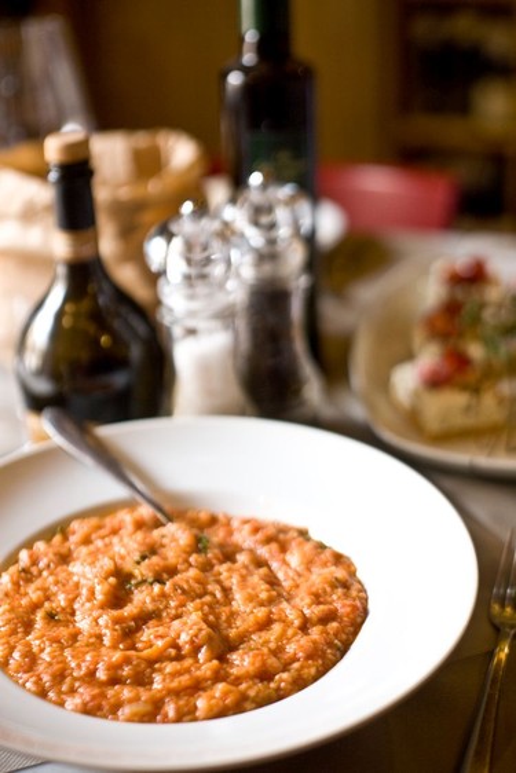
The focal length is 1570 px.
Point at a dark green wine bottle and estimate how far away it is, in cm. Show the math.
Pixel: (87, 318)
Endpoints: (59, 134), (101, 422)
Size in pixels = sqrt((101 - 59)^2 + (422 - 134)^2) = 291 px
Actual size: about 16.5 cm
Distance from the camera = focal length * actual size / size in pixels = 1570 * 16.5 / 291 = 89.0 cm
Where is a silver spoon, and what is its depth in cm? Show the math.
Pixel: (95, 454)
Endpoints: (43, 410), (171, 517)
Size in pixels = sqrt((171 - 43)^2 + (517 - 410)^2) = 167 px
Actual size: about 9.1 cm
Distance from the camera = focal length * actual size / size in pixels = 1570 * 9.1 / 167 = 85.6 cm
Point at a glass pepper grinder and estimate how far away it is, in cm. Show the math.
Pixel: (273, 308)
Endpoints: (259, 173), (284, 418)
Size in pixels = sqrt((284 - 259)^2 + (418 - 173)^2) = 246 px
Actual size: about 14.4 cm
Distance from the camera = focal length * actual size / size in pixels = 1570 * 14.4 / 246 = 91.9 cm
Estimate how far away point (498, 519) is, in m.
0.86
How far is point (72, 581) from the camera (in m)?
0.77
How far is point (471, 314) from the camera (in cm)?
103.7
